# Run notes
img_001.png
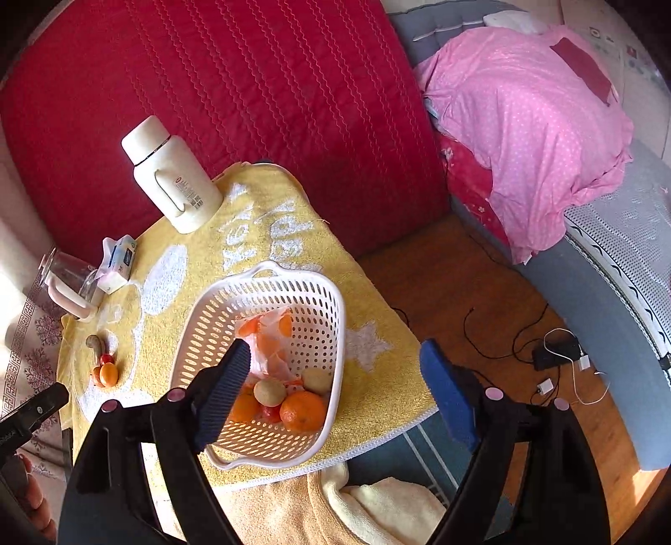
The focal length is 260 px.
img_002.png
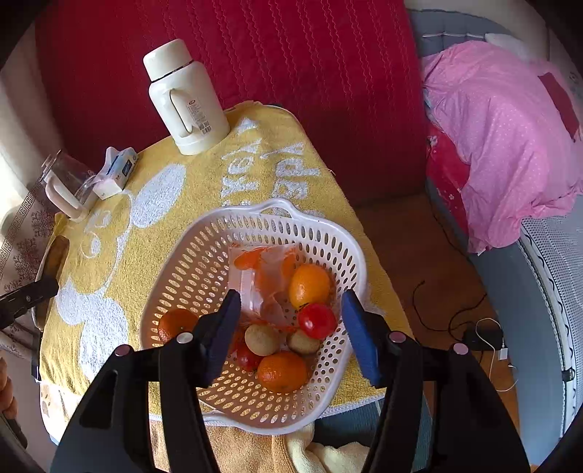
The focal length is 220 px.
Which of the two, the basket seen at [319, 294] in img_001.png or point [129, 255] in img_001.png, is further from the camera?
point [129, 255] in img_001.png
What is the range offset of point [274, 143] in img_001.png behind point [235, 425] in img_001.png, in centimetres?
62.4
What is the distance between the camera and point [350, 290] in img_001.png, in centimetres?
29.5
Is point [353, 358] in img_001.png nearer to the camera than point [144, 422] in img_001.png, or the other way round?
point [144, 422] in img_001.png
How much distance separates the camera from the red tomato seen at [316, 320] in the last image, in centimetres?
16.4
